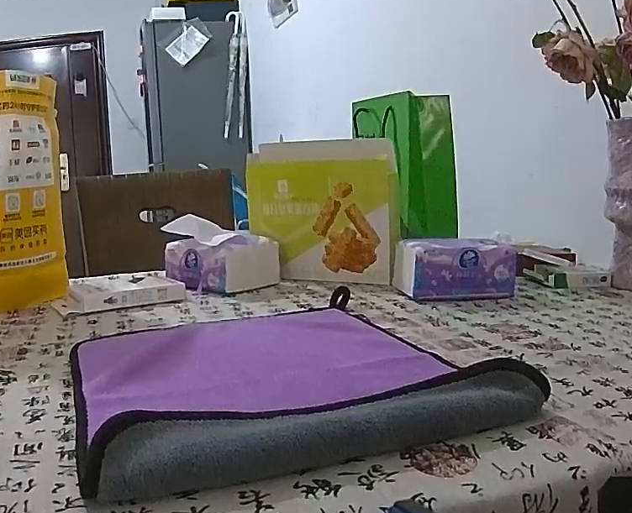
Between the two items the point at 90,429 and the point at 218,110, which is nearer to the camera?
the point at 90,429

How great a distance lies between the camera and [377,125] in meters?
0.97

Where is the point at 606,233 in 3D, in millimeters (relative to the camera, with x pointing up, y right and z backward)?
(57, 527, -1051)

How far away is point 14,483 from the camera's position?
29.2cm

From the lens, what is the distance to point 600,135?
3.409ft

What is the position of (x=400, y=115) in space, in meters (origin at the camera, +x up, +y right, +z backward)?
(0.208, 0.128, -0.907)

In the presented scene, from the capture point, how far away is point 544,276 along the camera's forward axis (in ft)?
2.84

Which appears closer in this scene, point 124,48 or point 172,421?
point 172,421

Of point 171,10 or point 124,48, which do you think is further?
point 124,48

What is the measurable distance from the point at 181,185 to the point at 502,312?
3.438 ft

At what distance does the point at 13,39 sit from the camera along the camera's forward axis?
14.638 feet

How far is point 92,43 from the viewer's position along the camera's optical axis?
4700 millimetres

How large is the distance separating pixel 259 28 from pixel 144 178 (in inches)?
74.77

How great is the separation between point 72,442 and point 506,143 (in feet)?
3.90

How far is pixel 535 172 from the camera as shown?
1239mm

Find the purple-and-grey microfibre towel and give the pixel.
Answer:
(297, 394)

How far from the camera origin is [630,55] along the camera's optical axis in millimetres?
709

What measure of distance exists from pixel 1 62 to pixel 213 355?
495.8cm
